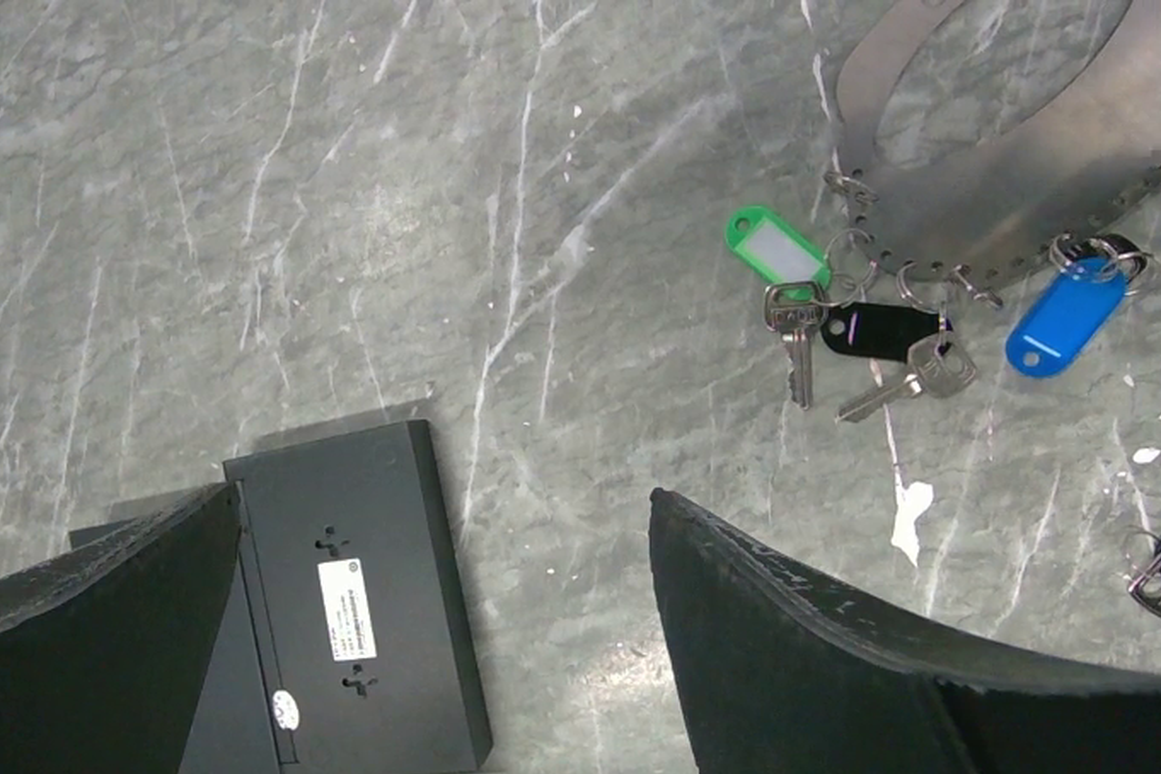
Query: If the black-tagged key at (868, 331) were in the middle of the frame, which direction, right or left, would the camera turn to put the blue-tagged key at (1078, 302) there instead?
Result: right
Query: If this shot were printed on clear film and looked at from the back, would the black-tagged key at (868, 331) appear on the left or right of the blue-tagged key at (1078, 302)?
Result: right
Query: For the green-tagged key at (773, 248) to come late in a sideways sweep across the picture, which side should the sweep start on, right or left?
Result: left
